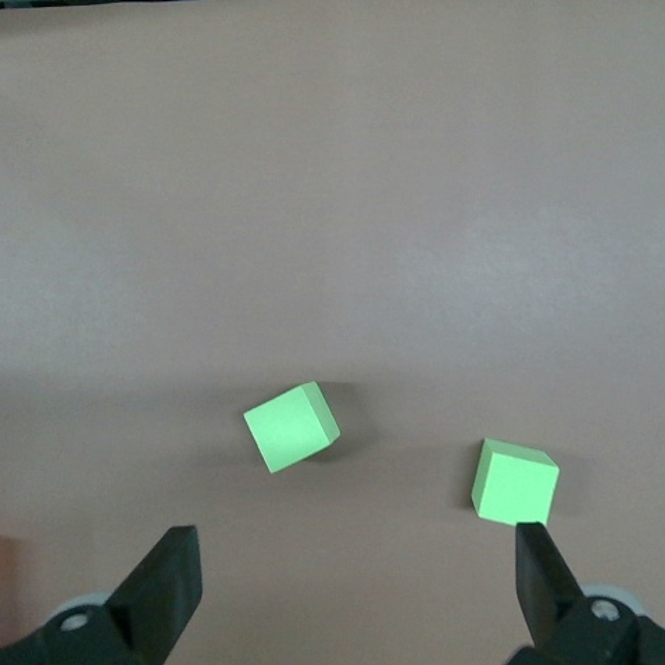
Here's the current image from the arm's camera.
[request] The cube at 290,426: still ahead of the fingertips after they advance 40 centimeters in the direction they face? True or false?
[reply] False.
[request] Should the TCP slide left or right to align with the cube at 290,426?
[reply] Left.
